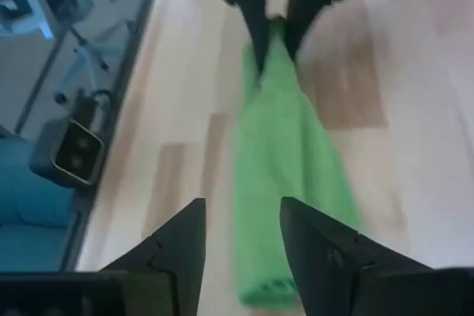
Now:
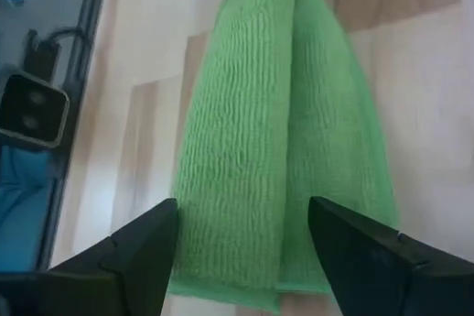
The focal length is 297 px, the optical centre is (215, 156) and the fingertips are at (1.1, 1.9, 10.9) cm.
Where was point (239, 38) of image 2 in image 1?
[269, 124]
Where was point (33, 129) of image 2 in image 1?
[77, 168]
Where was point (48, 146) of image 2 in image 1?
[85, 182]
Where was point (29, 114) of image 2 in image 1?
[76, 155]
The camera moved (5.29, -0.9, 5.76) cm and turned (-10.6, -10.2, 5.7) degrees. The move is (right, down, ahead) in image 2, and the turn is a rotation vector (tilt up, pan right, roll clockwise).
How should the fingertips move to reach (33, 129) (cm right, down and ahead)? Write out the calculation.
Match in image 1: (77, 168)
Lens distortion: small
With the camera's turn undone = (77, 168) rotated by (10.6, 10.2, -5.7) degrees = (136, 124)
Shift in x = 136 − 33 = 103 px
Pixels from centre = 136 − 215 = -79 px
Depth = (focal length × move right − pixels from centre × move ahead) ÷ shift = (297 × 5.29 − (-79) × 5.76) ÷ 103 = (1571.13 − (-455.04)) ÷ 103 = 2026.17 ÷ 103 = 19.7 cm
Right of the camera = (x − centre x) × depth ÷ focal length = (33 − 215) × 19.7 ÷ 297 = -12.1 cm
Down from the camera = (y − centre y) × depth ÷ focal length = (129 − 156) × 19.7 ÷ 297 = -1.8 cm
From the fingertips = (right, down, depth) − fingertips = (-12.1, -1.8, 19.7) − (1.1, 1.9, 10.9) = (-13.2, -3.7, 8.8) cm
Between the fingers? no
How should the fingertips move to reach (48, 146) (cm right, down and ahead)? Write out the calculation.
Match in image 1: (85, 182)
Lens distortion: small
With the camera's turn undone = (85, 182) rotated by (10.6, 10.2, -5.7) degrees = (145, 136)
Shift in x = 145 − 48 = 97 px
Pixels from centre = 145 − 215 = -70 px
Depth = (focal length × move right − pixels from centre × move ahead) ÷ shift = (297 × 5.29 − (-70) × 5.76) ÷ 97 = (1571.13 − (-403.2)) ÷ 97 = 1974.33 ÷ 97 = 20.4 cm
Right of the camera = (x − centre x) × depth ÷ focal length = (48 − 215) × 20.4 ÷ 297 = -11.5 cm
Down from the camera = (y − centre y) × depth ÷ focal length = (146 − 156) × 20.4 ÷ 297 = -0.7 cm
From the fingertips = (right, down, depth) − fingertips = (-11.5, -0.7, 20.4) − (1.1, 1.9, 10.9) = (-12.6, -2.6, 9.5) cm
Between the fingers? no
